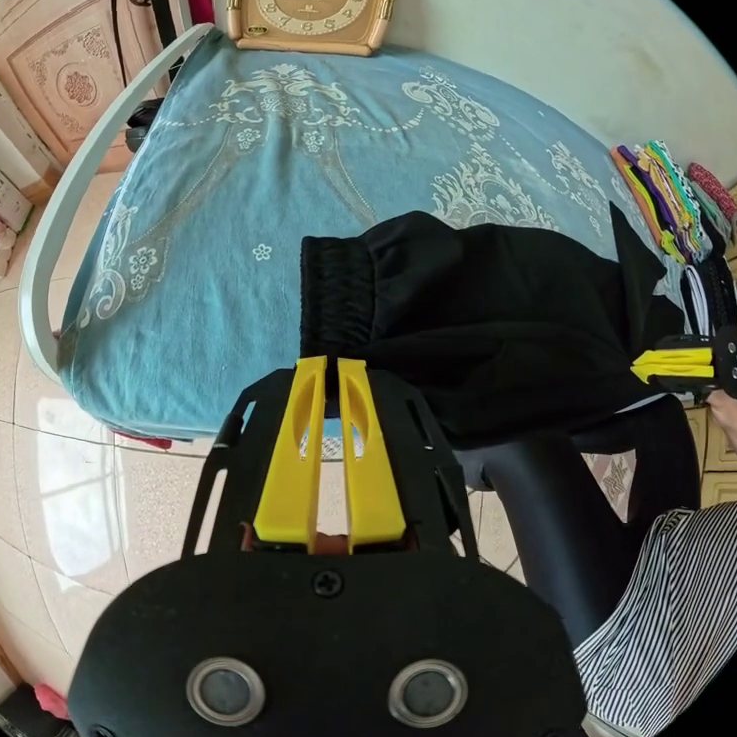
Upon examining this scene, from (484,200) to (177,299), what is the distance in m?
0.550

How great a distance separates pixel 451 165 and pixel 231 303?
490 mm

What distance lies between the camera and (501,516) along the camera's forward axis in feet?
3.516

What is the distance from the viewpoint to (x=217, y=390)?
29.3 cm

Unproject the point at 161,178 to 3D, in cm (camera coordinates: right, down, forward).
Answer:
(-32.7, -31.9, 31.5)

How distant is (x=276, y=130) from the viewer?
14.75 inches

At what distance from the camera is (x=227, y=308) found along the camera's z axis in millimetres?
311

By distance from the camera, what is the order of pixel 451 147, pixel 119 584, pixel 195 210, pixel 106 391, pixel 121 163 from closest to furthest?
pixel 106 391
pixel 195 210
pixel 451 147
pixel 119 584
pixel 121 163

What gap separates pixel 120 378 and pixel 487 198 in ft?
2.217

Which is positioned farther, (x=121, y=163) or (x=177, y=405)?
(x=121, y=163)

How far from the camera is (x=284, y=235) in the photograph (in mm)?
348

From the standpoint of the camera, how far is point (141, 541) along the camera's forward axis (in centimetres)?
68.9

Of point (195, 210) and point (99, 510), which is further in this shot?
point (99, 510)

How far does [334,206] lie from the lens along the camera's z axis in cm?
37.9

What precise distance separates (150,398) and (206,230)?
0.241m

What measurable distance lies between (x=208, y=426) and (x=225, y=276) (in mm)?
191

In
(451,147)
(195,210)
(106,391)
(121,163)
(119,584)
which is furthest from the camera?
(121,163)

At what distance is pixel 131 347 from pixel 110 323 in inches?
2.04

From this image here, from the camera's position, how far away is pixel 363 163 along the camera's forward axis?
16.20 inches

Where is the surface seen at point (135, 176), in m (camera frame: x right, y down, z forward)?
(-0.384, -0.337, 0.302)

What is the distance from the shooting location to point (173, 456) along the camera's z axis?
78.0cm

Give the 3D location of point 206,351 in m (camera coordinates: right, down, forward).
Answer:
(-0.190, -0.021, 0.296)

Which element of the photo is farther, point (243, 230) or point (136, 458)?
point (136, 458)
